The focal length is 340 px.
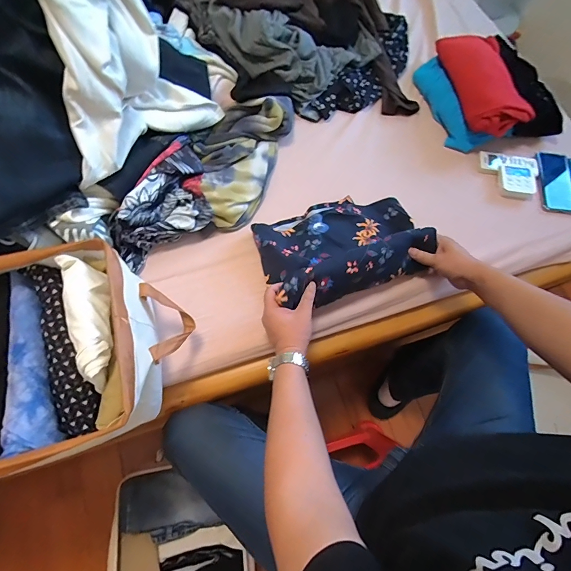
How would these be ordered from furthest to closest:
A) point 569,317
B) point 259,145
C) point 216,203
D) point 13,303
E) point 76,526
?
1. point 76,526
2. point 259,145
3. point 216,203
4. point 13,303
5. point 569,317

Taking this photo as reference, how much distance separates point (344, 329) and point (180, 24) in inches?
32.24

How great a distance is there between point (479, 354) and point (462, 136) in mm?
523

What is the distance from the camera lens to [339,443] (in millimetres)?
924

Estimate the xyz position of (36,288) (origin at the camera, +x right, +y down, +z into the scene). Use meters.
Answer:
(-0.397, 0.004, 0.536)

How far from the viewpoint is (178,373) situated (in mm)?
618

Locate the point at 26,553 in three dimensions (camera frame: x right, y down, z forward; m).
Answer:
(-0.681, 0.704, 0.883)

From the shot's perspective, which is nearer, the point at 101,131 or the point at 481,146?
the point at 101,131

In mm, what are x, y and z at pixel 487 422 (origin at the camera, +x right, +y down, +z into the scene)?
(356, 241, 591)

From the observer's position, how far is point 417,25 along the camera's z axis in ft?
3.243

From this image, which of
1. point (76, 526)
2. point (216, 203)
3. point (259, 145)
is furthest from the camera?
point (76, 526)

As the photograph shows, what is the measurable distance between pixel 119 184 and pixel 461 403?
0.753 meters

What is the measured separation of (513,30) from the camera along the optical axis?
4.624 feet

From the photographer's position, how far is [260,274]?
0.673 meters

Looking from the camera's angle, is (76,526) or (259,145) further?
(76,526)

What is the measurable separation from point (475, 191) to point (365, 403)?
69.4 centimetres

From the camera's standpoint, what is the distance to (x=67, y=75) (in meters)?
0.502

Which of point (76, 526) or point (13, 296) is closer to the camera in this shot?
point (13, 296)

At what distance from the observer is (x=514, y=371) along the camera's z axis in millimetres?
610

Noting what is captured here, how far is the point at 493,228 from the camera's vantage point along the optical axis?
2.712 ft

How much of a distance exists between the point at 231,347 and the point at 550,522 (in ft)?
1.638

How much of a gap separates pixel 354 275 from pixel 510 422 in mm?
365

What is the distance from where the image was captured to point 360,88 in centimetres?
86.2
